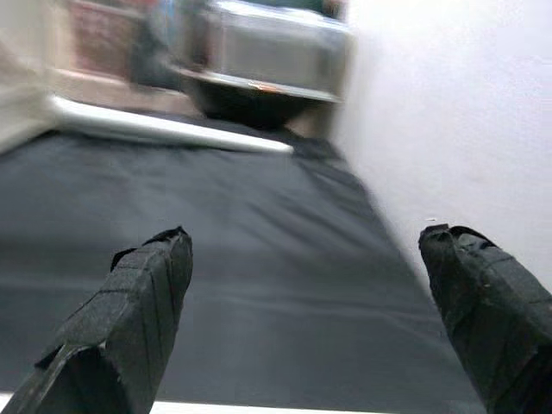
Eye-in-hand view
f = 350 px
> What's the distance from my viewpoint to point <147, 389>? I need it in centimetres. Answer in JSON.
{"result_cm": 7.4}
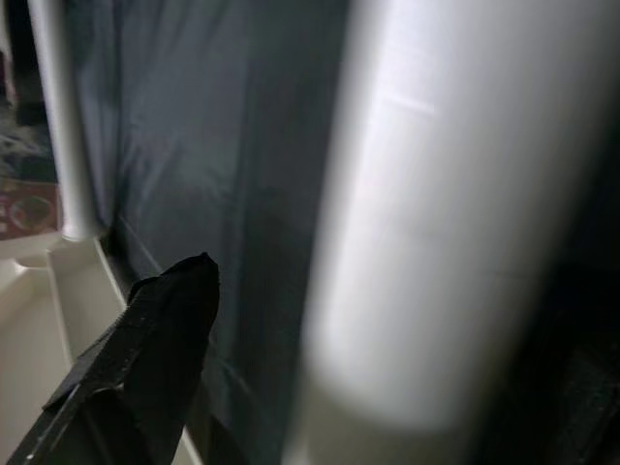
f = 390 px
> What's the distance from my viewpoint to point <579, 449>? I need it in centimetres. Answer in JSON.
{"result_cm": 6.3}
